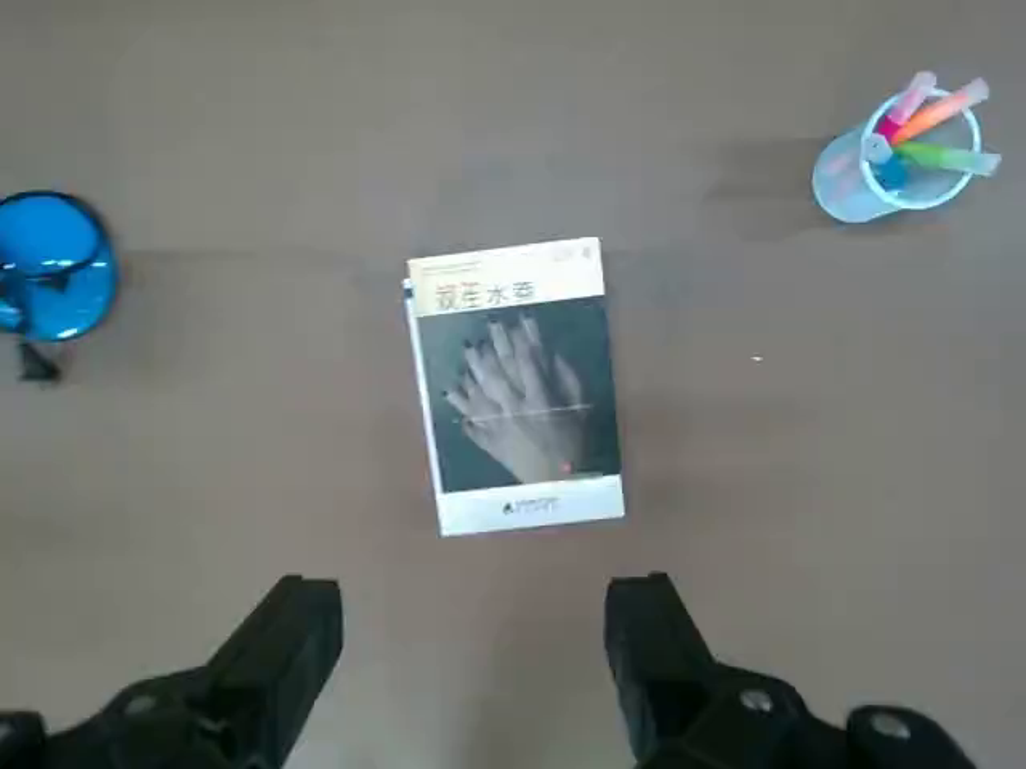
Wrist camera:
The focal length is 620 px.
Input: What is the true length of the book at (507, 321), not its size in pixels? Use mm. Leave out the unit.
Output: 254
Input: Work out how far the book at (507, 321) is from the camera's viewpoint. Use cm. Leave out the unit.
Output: 54.7
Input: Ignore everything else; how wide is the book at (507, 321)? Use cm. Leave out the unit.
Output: 17.3
